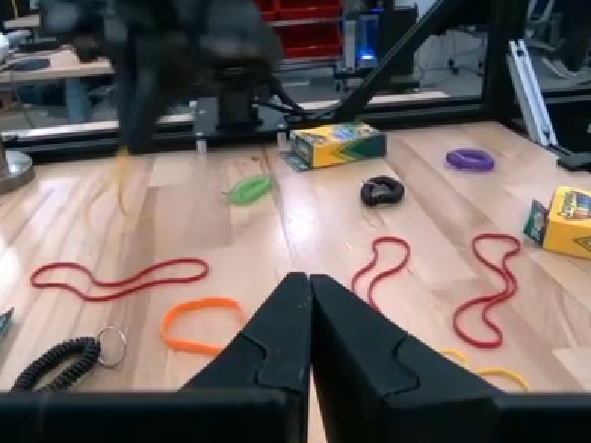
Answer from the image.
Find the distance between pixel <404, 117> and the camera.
I'd say 686 millimeters.
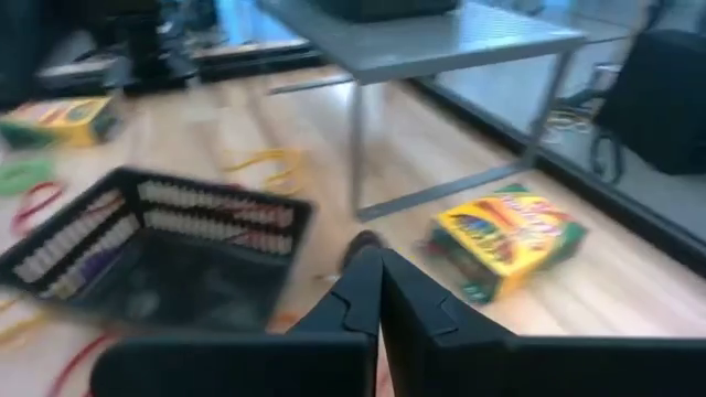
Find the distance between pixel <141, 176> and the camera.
I'd say 266 millimeters.
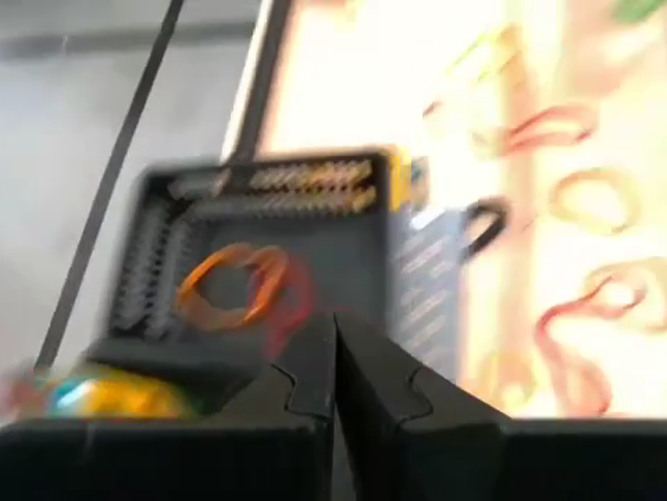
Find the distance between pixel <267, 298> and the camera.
I'd say 273 millimeters.
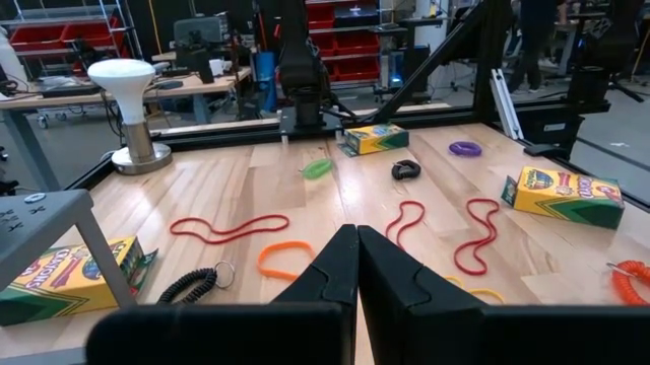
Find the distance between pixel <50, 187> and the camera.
I'd say 2295 millimeters.
